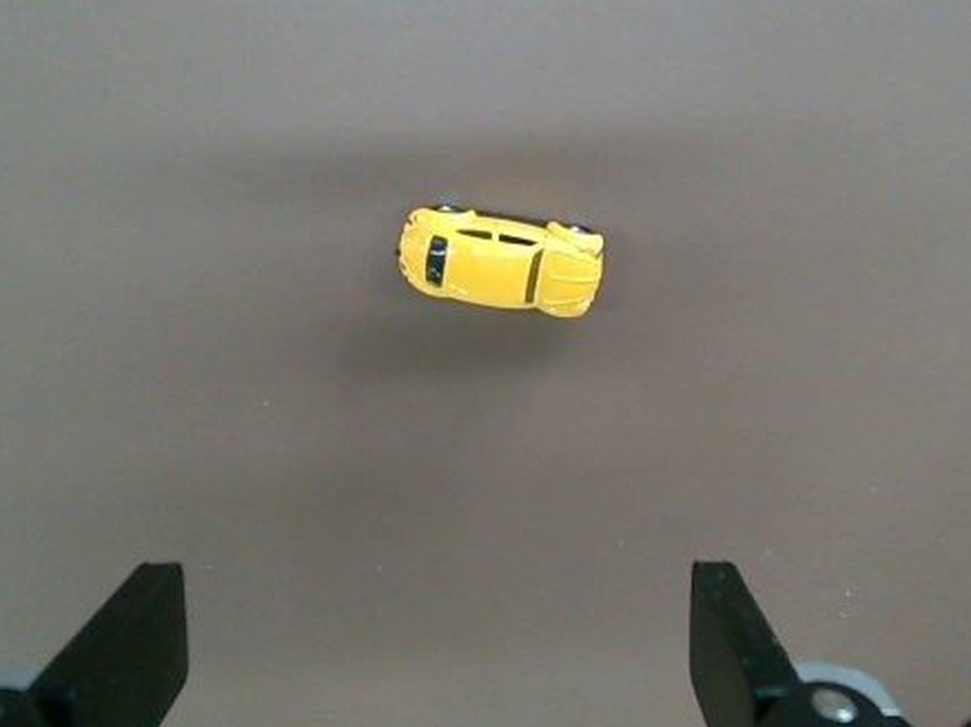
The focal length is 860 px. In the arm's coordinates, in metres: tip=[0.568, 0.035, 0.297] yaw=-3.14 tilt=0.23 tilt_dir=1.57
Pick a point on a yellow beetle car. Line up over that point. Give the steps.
Yellow beetle car: at (466, 256)
Where the gripper would land: (474, 195)
Gap right in the picture ≈ -0.004 m
Gap up in the picture ≈ -0.022 m
Picture right, in the arm's axes = (cos(yaw), sin(yaw)) = (cos(-3.14), sin(-3.14)) = (-1.000, -0.002)
Picture up, in the arm's axes = (-sin(yaw), cos(yaw)) = (0.002, -1.000)
Move = gap right × picture right + gap up × picture up = -0.004 × (-1.000, -0.002) + (-0.022) × (0.002, -1.000) = (0.004, 0.022) m
Target = tip + move = (0.568, 0.035) + (0.004, 0.022) = (0.572, 0.057) m
Length of the move = √(0.004² + 0.022²) = 0.022 m
Lined up before moving (within 0.02 m)? 0.022 ≥ 0.02, so no
